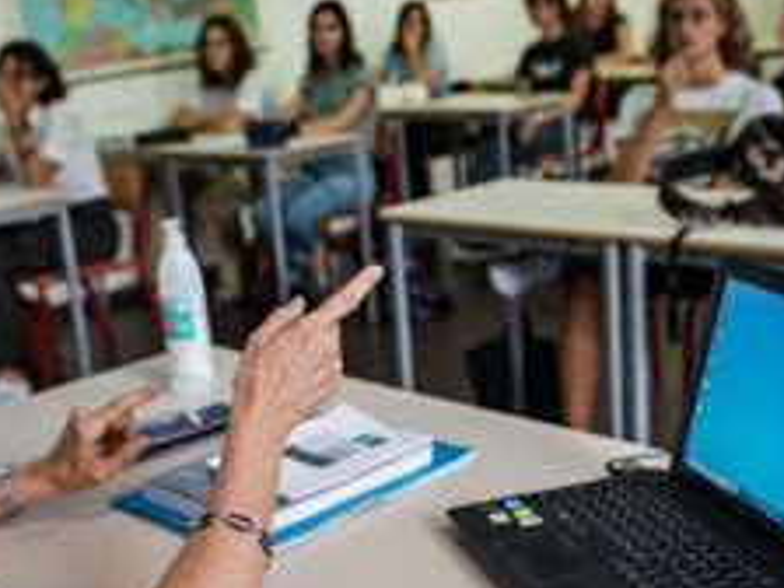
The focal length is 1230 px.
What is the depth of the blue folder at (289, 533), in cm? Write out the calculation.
Edge pixels: (111, 501), (450, 470)
True size parallel to the image plane ≈ 37.8 cm
Apparent size = √((450 − 111)² + (501 − 470)²) = 340 px
Distance = focal length × true size / apparent size = 1230 × 37.8 / 340 = 136.7 cm
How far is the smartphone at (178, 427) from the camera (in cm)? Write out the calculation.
Edge pixels: (142, 435), (230, 409)
True size parallel to the image plane ≈ 12.1 cm
Apparent size = √((230 − 142)² + (435 − 409)²) = 92 px
Distance = focal length × true size / apparent size = 1230 × 12.1 / 92 = 161.8 cm
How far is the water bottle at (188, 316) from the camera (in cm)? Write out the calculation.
Edge pixels: (172, 216), (193, 395)
True size parallel to the image plane ≈ 26.7 cm
Apparent size = √((193 − 172)² + (395 − 216)²) = 180 px
Distance = focal length × true size / apparent size = 1230 × 26.7 / 180 = 182.4 cm
